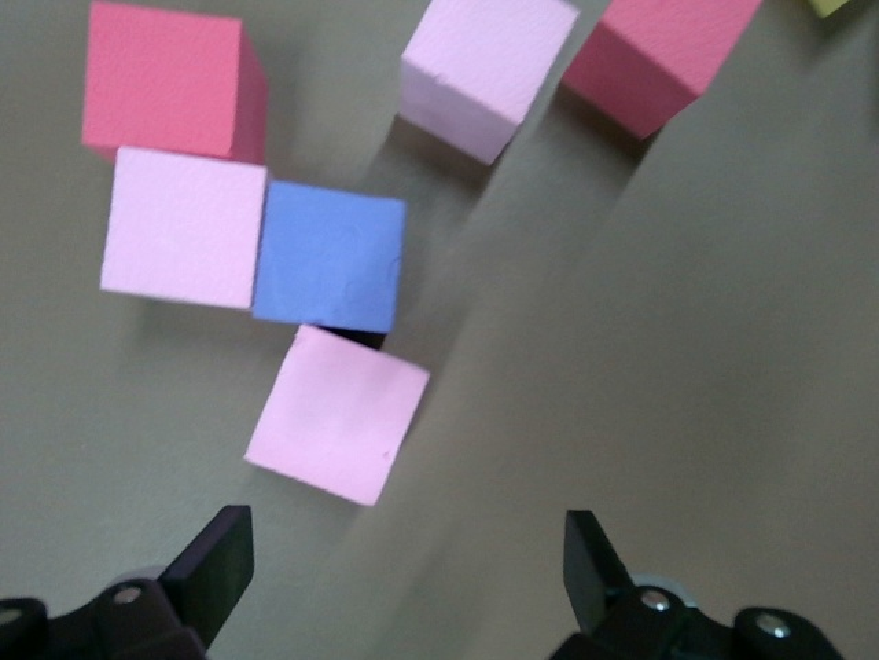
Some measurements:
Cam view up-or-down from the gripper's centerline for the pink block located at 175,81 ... Up.
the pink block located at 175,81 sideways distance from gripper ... Left: 10.3 cm.
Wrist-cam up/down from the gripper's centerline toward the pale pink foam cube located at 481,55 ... Up.
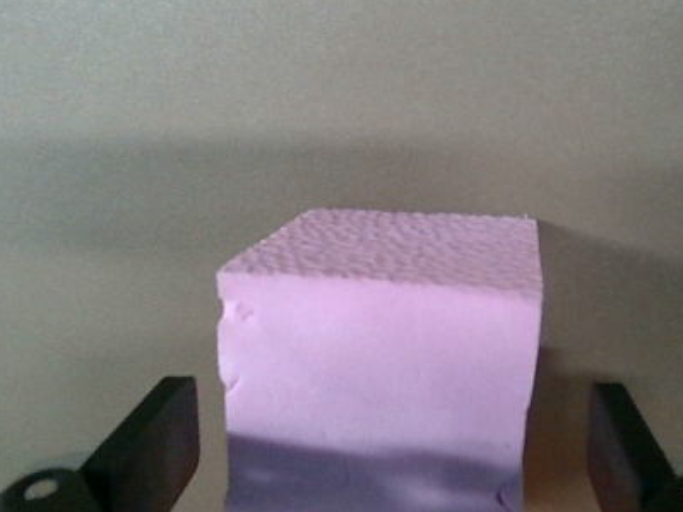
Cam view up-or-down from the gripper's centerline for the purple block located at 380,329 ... Up.
